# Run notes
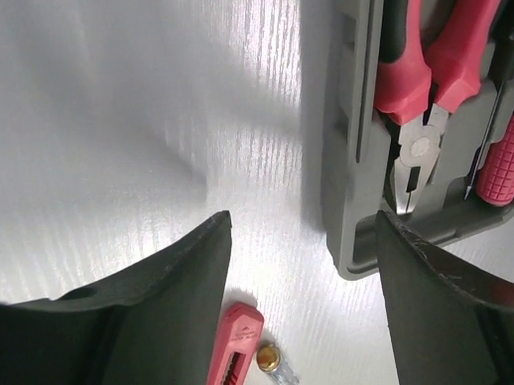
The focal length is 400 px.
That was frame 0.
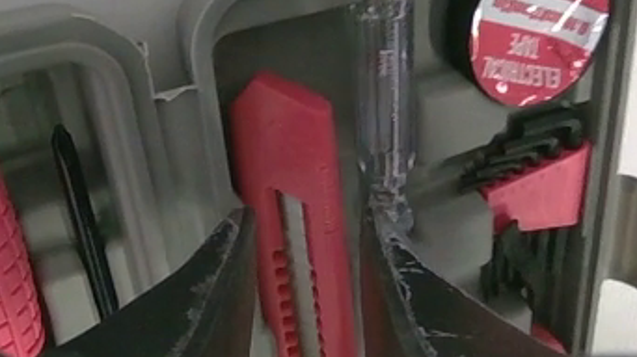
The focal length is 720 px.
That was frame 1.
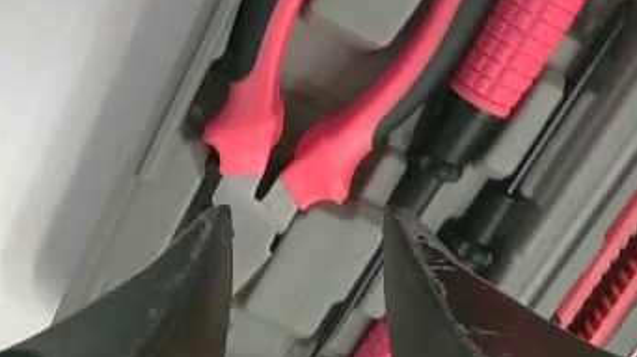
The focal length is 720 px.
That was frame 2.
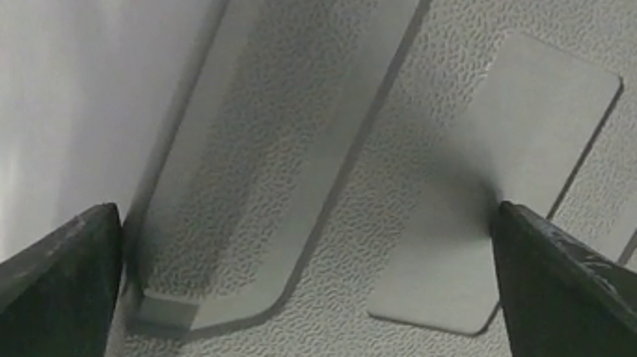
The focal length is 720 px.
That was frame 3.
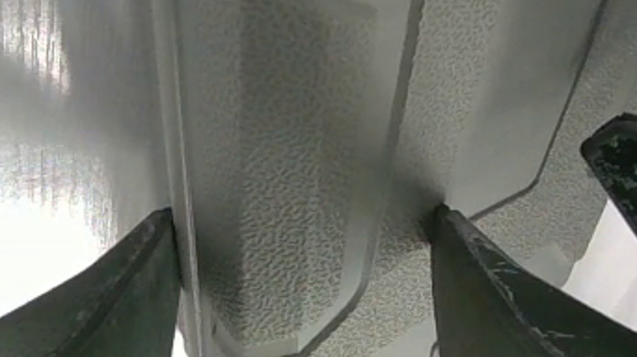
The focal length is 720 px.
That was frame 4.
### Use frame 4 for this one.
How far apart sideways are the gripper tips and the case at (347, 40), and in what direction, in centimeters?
right by 0.6

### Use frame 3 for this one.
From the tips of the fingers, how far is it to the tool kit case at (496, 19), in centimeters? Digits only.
5.3

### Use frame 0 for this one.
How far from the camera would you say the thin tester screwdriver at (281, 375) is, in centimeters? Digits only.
24.9

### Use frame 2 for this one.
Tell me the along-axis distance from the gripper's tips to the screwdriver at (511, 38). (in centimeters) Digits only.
8.2

